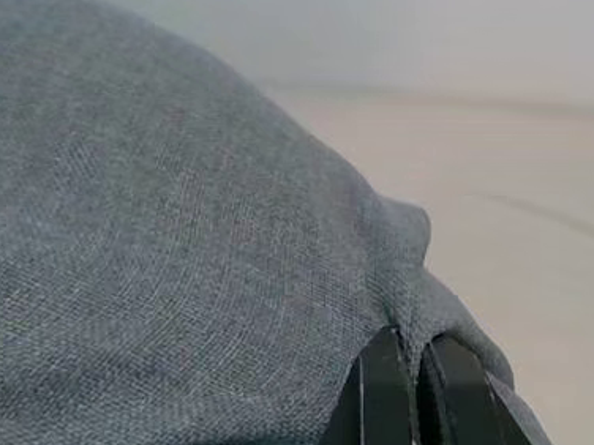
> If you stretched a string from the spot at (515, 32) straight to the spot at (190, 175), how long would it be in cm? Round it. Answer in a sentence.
The real-world distance between the spot at (515, 32) and the spot at (190, 175) is approximately 86cm.
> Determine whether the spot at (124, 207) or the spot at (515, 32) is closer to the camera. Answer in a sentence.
Comparing the spot at (124, 207) with the spot at (515, 32), the nearer to the camera is the spot at (124, 207).
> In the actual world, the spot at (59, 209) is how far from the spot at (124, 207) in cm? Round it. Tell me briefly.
The spot at (59, 209) and the spot at (124, 207) are 1cm apart.
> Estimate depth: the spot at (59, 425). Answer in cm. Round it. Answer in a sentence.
The range from the camera to the spot at (59, 425) is 9cm.
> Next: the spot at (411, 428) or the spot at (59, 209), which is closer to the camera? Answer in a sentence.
Looking at the spot at (411, 428) and the spot at (59, 209), the camera sits closer to the spot at (411, 428).
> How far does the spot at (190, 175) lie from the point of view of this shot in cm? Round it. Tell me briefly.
The camera is separated from the spot at (190, 175) by 12cm.
